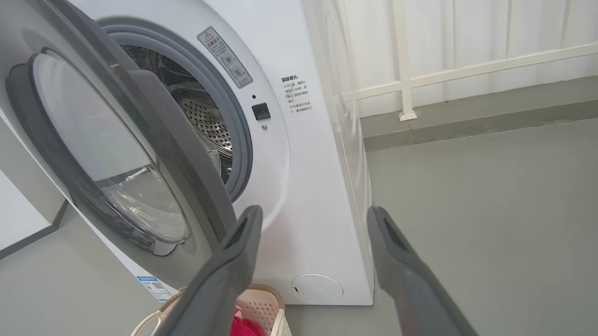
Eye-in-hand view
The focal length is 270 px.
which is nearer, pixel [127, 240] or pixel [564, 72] pixel [127, 240]
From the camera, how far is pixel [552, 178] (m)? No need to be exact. about 0.66 m
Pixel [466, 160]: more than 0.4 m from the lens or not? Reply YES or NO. YES
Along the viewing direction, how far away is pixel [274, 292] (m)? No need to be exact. about 0.47 m
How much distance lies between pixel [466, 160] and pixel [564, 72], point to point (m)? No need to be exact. about 0.57 m
